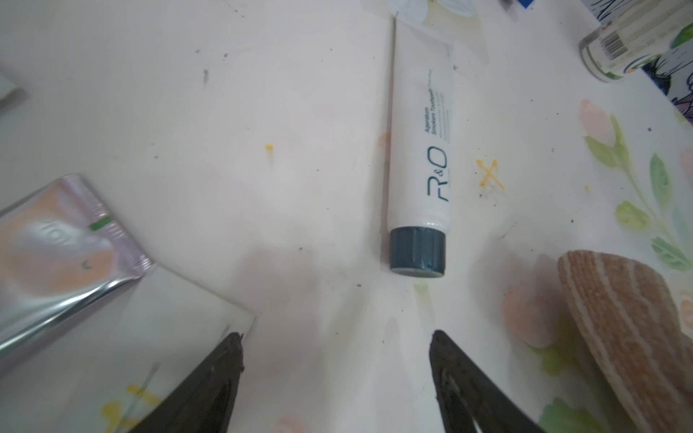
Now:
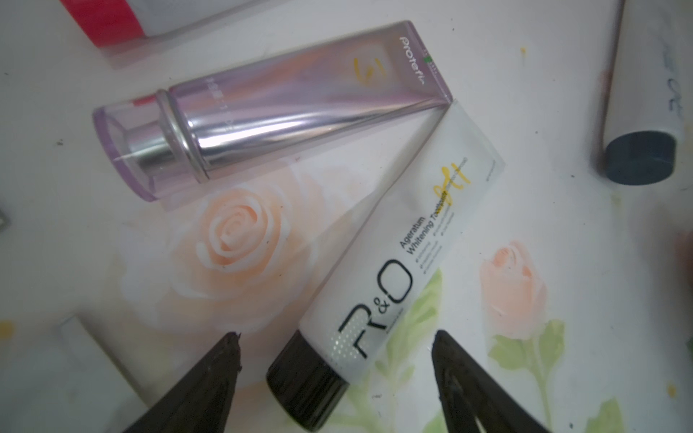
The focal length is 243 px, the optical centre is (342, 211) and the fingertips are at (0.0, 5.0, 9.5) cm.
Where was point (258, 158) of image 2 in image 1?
out of view
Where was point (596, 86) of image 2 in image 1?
[376, 153]
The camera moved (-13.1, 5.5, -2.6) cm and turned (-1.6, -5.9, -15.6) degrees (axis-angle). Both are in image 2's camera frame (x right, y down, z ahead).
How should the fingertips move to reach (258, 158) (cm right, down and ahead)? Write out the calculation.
In image 1: out of view, so can't triangulate
Depth: about 11.3 cm
Right of the camera: about -3.9 cm
Down from the camera: about -2.3 cm
Offset = (right, down, depth) - fingertips = (-3.9, -2.3, 11.3) - (0.0, 5.0, 9.5) = (-3.9, -7.3, 1.8) cm
Is that point where the fingertips would close? no
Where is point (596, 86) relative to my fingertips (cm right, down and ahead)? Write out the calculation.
In image 1: (376, 153)
Lens distortion: small
Without the rotation = (376, 153) rotated by (1.6, 5.9, 15.6) degrees = (418, 160)
Shift in x = 418 - 596 = -178 px
Pixels from centre = 418 - 342 = 76 px
Depth = (focal length * move right - pixels from centre * move ahead) / shift = (243 * (-13.1) - 76 * (-2.6)) / (-178) = (-3183.3 - (-197.6)) / (-178) = -2985.7 / (-178) = 16.8 cm
Right of the camera: about 17.7 cm
Down from the camera: about -8.1 cm
Offset = (right, down, depth) - fingertips = (17.7, -8.1, 16.8) - (0.0, 5.0, 9.5) = (17.7, -13.1, 7.3) cm
Is that point where the fingertips would close? no
